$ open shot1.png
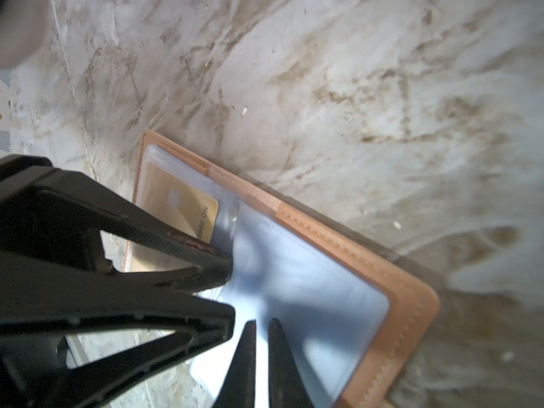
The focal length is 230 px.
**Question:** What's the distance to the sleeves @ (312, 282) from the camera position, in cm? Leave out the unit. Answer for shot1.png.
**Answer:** 8.9

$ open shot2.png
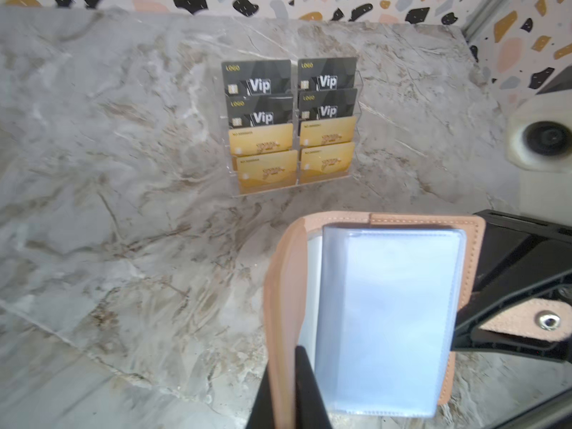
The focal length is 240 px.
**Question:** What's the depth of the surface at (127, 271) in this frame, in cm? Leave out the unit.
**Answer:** 29.1

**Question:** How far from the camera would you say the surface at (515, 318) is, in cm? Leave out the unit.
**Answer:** 12.7

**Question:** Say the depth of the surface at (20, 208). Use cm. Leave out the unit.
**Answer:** 29.1

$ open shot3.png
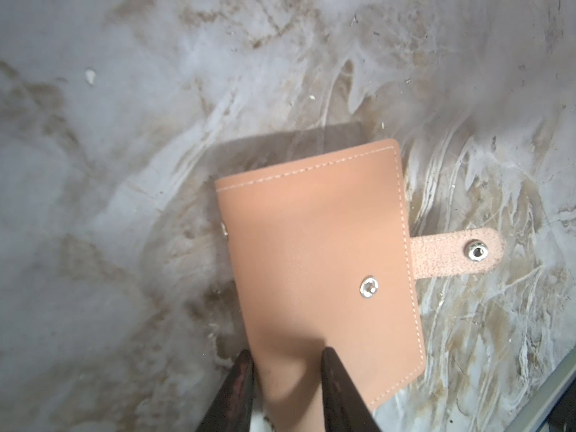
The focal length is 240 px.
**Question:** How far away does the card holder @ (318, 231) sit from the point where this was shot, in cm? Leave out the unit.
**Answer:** 8.5

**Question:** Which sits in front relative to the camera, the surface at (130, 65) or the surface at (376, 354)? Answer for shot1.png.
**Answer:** surface at (376, 354)

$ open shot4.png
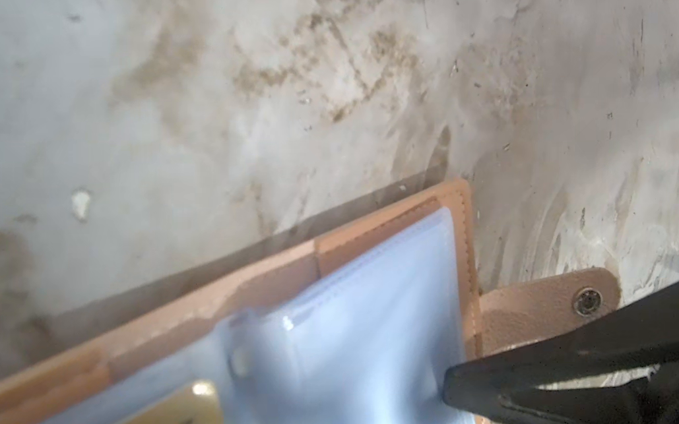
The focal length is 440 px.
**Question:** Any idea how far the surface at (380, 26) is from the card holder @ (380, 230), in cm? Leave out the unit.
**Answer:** 4.8

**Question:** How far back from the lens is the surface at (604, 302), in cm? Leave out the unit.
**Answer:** 12.4

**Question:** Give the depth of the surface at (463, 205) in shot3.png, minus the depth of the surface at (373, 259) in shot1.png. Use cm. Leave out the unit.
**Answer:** 7.0

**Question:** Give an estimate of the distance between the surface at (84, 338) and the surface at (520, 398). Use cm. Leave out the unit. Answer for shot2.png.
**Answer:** 58.3

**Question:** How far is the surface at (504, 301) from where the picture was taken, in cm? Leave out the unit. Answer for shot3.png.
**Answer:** 17.1

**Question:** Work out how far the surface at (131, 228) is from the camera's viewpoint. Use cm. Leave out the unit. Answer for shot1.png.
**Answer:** 8.7

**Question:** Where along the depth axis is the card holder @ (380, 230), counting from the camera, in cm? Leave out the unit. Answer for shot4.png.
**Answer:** 11.1

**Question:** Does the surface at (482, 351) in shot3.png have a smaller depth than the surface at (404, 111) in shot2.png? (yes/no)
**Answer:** Yes

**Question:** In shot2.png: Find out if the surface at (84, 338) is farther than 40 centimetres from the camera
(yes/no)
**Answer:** No

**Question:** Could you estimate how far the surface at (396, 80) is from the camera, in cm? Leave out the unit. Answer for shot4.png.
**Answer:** 11.7

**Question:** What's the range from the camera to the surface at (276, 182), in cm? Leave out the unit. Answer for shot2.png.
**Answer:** 35.6

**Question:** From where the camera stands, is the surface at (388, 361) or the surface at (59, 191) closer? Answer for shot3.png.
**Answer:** surface at (59, 191)

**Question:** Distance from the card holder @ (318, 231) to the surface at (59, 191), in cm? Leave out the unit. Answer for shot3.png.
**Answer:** 7.9

